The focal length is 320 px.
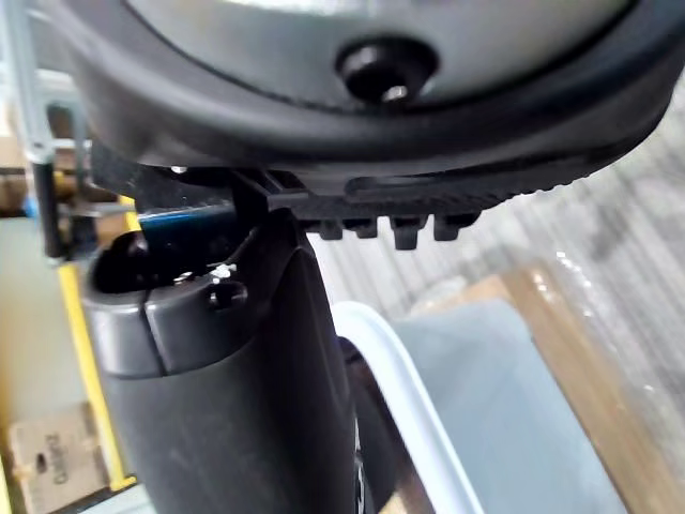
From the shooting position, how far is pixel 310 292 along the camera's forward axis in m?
0.074

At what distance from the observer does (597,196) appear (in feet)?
1.830

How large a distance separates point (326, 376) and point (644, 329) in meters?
0.722

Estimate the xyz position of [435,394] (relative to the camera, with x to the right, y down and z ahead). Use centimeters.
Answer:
(7.2, 11.2, 27.1)

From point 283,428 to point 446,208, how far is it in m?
0.063

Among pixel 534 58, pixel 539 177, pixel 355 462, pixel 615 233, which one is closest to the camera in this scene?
pixel 534 58

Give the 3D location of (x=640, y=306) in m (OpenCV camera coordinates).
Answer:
(0.508, 0.078, 0.556)

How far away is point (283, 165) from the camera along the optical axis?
2.27 inches

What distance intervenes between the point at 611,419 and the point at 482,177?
0.764 meters

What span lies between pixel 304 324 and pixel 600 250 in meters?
0.684

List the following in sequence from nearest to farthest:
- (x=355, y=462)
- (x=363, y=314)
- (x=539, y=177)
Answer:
(x=539, y=177) < (x=355, y=462) < (x=363, y=314)

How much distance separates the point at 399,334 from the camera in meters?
0.269

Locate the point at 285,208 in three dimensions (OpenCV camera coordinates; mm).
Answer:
(-15, -13, 77)

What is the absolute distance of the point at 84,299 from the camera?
0.054 meters

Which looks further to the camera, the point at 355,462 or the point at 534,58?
the point at 355,462

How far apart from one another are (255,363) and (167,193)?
0.036m

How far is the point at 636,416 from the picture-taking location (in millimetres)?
605

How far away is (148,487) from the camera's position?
6.0 centimetres

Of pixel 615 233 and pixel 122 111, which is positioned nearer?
pixel 122 111

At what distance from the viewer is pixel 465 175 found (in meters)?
0.068

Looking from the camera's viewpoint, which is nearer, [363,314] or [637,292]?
[363,314]

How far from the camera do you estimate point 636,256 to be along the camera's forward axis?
21.36 inches

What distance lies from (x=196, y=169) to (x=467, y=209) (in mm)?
64
